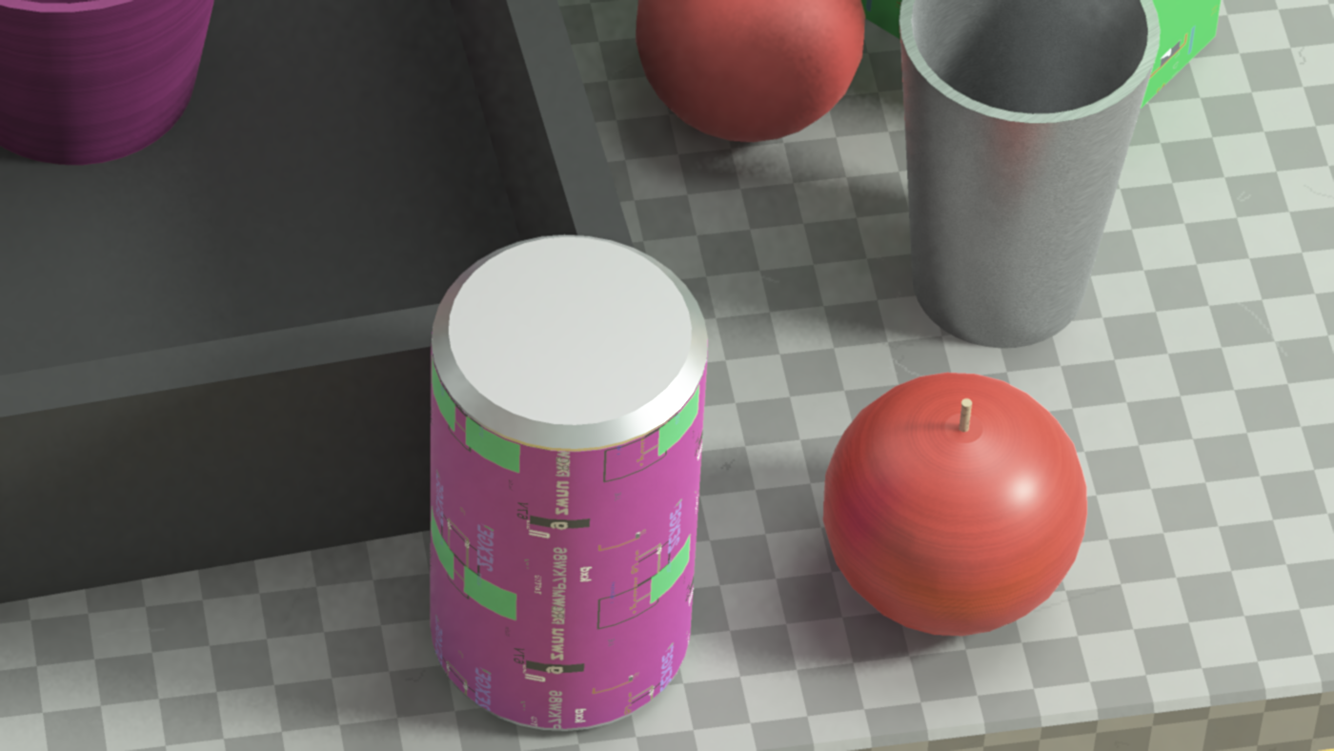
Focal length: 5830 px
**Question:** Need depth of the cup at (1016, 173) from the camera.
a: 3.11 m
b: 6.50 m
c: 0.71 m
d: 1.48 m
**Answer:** d

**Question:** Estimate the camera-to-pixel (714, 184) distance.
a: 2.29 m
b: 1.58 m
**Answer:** b

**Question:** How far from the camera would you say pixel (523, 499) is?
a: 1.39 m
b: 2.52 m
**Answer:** a

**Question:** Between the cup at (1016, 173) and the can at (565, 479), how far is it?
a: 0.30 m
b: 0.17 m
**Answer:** b

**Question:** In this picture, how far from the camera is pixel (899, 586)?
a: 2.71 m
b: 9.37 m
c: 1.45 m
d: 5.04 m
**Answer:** c

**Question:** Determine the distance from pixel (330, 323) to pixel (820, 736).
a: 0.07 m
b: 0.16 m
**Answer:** b

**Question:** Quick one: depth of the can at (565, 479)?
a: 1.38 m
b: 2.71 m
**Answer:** a

